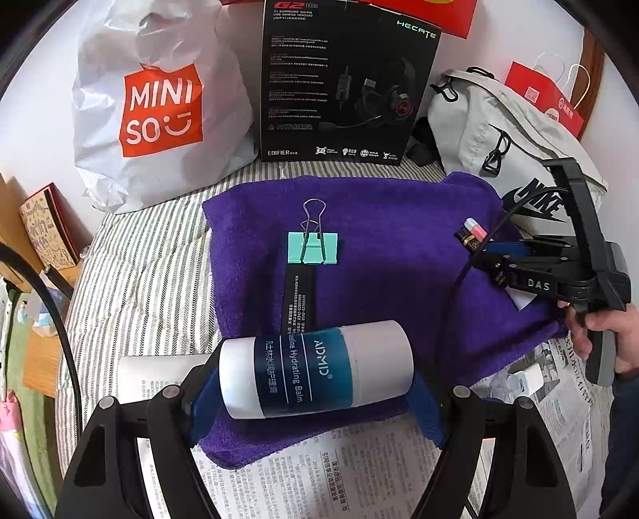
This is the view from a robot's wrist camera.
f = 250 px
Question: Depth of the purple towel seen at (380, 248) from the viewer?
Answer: Approximately 229 mm.

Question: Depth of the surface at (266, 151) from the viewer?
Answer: Approximately 291 mm.

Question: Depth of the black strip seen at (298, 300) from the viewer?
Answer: Approximately 178 mm.

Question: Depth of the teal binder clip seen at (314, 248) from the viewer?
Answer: Approximately 205 mm.

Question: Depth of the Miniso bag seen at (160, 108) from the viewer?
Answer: Approximately 142 mm.

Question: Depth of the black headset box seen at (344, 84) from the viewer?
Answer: Approximately 224 mm.

